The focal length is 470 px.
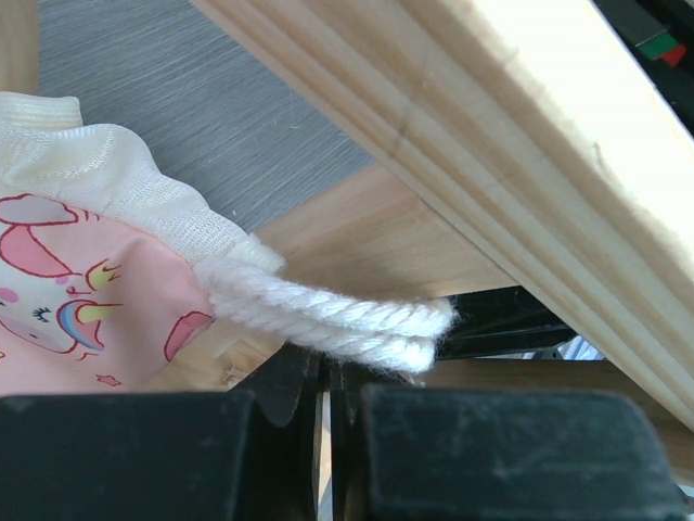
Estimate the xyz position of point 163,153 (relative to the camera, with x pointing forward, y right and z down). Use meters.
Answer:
(0.316, -0.126, -0.073)

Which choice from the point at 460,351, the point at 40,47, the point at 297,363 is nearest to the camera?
the point at 297,363

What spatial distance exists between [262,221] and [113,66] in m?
0.144

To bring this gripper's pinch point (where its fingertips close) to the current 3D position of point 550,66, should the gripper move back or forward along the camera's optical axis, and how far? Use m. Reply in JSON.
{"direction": "back", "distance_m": 0.096}

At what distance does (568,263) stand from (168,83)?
323 mm

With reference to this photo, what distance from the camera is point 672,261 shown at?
2.66 inches

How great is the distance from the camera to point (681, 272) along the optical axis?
0.069 m

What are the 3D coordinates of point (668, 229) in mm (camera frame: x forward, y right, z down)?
(65, 44, -4)

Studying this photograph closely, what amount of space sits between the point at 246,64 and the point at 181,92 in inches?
2.45

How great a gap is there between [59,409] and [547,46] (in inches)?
2.27

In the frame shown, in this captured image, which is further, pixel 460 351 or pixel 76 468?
pixel 460 351

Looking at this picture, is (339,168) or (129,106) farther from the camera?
(339,168)

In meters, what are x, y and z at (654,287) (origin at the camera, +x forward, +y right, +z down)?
(0.074, 0.048, 0.004)

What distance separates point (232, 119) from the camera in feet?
1.151

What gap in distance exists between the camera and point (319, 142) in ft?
1.288

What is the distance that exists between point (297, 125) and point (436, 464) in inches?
14.81

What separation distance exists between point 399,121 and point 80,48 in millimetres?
317

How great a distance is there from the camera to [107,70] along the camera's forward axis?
0.999ft

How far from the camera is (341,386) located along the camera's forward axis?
0.087 metres

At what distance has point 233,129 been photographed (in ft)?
1.147

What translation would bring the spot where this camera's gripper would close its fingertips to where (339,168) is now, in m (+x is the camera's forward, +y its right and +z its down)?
(0.252, 0.001, -0.097)

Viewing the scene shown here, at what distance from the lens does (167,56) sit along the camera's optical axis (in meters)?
0.330

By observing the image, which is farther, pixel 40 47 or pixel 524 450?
pixel 40 47

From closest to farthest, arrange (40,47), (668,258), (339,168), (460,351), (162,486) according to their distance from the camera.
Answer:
(162,486)
(668,258)
(460,351)
(40,47)
(339,168)

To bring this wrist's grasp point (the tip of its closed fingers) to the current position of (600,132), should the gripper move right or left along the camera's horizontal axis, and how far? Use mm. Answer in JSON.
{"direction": "right", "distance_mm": 38}

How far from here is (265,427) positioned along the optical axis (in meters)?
0.042

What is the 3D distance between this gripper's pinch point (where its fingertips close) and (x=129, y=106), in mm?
244
